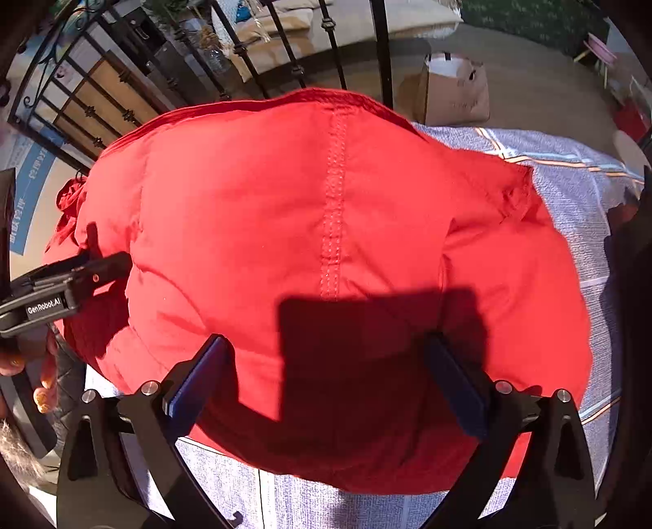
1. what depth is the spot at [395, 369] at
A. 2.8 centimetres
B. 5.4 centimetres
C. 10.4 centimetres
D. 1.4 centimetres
C
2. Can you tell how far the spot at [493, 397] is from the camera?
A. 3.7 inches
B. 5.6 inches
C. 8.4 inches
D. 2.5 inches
D
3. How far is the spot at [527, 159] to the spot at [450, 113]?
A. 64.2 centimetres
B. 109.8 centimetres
A
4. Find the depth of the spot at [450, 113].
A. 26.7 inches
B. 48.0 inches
A
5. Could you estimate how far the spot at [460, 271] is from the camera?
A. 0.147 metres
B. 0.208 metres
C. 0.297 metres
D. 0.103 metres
D
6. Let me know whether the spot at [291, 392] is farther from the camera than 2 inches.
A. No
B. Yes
B
